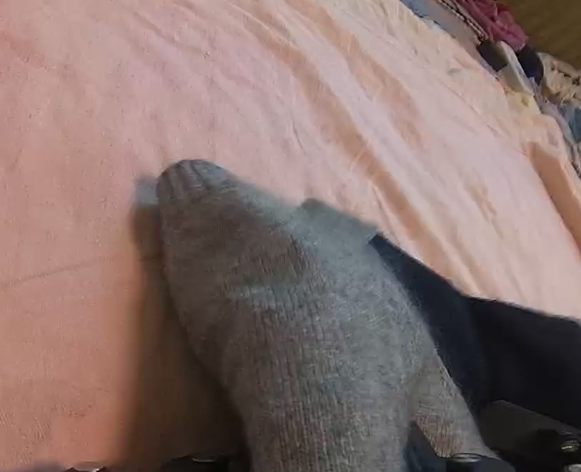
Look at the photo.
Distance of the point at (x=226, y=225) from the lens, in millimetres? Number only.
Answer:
140
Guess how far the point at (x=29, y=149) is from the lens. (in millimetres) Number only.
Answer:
138
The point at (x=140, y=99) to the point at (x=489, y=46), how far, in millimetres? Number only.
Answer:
1064
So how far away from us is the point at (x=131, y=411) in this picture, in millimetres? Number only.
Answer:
121
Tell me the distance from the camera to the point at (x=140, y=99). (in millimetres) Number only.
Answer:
180
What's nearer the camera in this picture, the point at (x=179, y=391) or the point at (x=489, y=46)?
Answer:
point at (x=179, y=391)
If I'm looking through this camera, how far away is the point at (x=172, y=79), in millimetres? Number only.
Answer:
199
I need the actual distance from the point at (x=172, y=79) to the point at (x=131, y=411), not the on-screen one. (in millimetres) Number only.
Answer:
128
